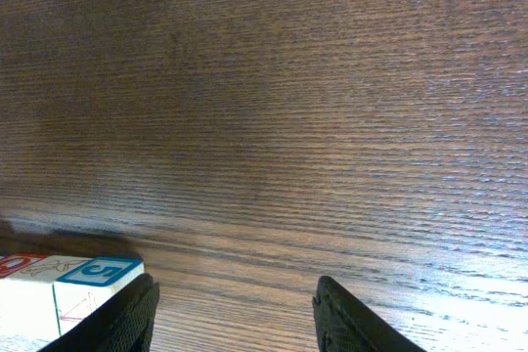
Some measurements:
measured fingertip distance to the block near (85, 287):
7.9 cm
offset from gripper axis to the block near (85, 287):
left by 6.5 cm, then down by 3.1 cm
